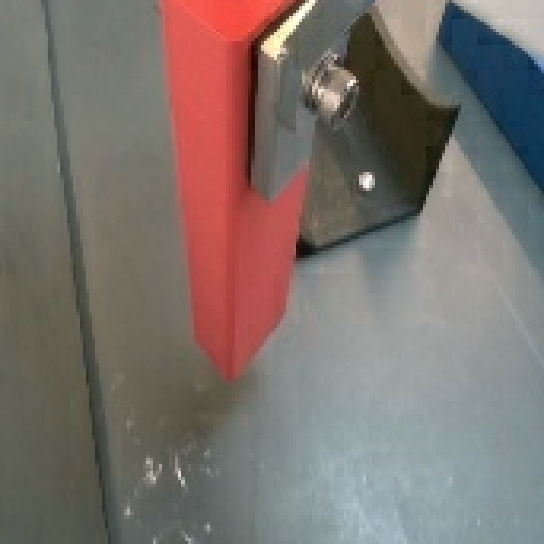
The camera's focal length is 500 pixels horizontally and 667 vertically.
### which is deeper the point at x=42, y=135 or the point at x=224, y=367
The point at x=42, y=135

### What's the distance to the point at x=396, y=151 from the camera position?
33.8 cm

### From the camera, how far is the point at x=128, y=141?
35.1 cm

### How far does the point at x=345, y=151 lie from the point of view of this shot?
34.9 cm

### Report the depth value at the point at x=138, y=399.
27.7 cm

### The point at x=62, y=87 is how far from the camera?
36.8 cm

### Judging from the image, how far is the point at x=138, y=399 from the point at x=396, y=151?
20.4 cm

